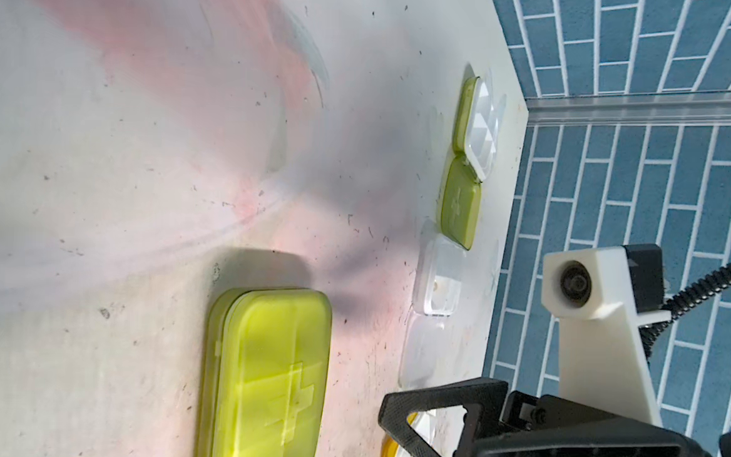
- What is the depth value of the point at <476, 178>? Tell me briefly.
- Roughly 458 mm.
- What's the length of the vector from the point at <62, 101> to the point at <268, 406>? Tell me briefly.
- It comes to 131 mm.
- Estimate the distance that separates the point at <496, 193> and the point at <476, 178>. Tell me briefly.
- It's about 165 mm.
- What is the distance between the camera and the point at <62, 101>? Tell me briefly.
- Around 121 mm.
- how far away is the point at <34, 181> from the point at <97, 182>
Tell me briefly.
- Best guess: 17 mm.
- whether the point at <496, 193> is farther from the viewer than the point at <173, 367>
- yes
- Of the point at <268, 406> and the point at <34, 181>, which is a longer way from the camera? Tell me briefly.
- the point at <268, 406>
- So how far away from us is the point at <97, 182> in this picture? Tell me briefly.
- 130 mm from the camera.
